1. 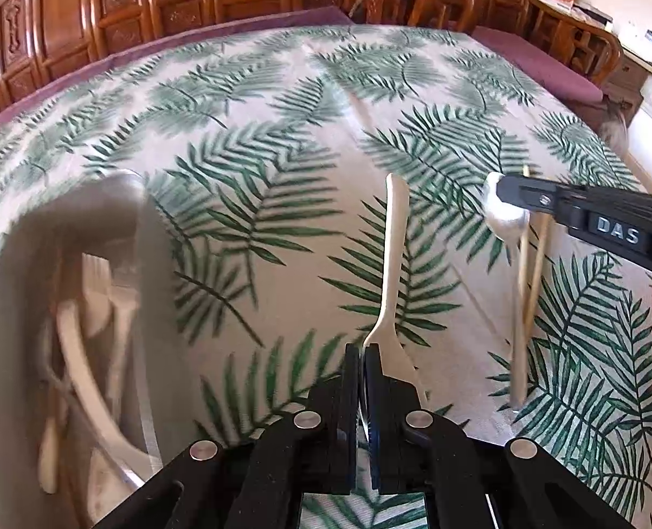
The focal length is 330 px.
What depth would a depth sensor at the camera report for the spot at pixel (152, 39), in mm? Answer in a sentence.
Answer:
Its depth is about 838 millimeters.
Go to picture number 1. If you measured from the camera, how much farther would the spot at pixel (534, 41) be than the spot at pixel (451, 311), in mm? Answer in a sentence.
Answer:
I'd say 797 millimeters.
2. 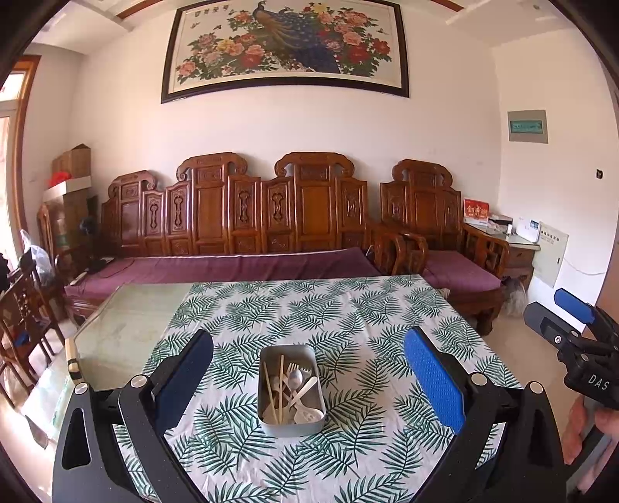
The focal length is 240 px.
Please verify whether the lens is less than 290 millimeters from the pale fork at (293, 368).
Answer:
Nope
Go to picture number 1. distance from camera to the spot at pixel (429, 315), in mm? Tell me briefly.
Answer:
180 millimeters.
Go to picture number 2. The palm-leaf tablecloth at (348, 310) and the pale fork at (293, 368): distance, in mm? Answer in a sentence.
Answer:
It comes to 313 millimeters.
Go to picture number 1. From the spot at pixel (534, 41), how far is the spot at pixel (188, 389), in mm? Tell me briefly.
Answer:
Somewhere around 1621 millimeters.
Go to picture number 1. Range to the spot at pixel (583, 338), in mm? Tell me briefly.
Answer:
169 millimeters, roughly.
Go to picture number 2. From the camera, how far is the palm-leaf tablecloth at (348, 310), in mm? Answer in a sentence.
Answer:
The depth is 752 millimeters.
